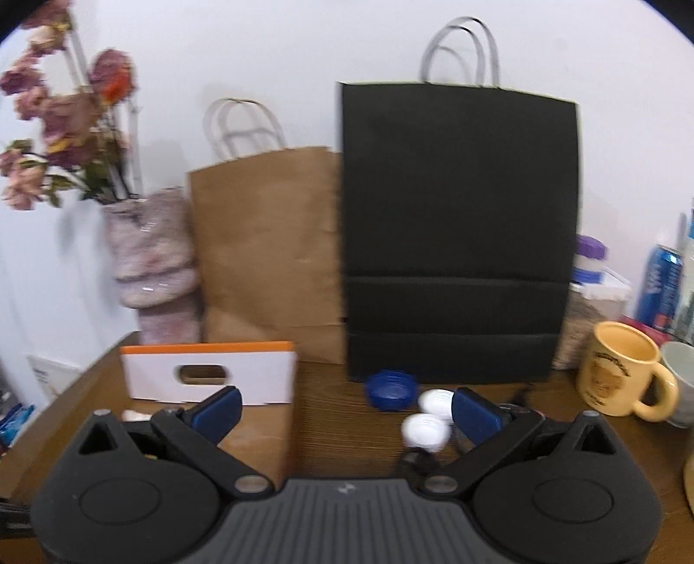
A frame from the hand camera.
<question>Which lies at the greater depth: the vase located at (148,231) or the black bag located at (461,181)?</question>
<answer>The more distant is the vase.</answer>
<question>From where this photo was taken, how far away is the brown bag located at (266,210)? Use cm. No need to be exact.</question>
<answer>Maybe 37 centimeters.</answer>
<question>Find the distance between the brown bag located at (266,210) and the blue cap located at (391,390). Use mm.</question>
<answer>It's about 257 millimeters.</answer>
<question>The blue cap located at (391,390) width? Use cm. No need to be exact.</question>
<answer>Something like 5 centimeters.</answer>
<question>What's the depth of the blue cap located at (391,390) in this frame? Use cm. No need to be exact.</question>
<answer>It's roughly 34 centimeters from the lens.</answer>
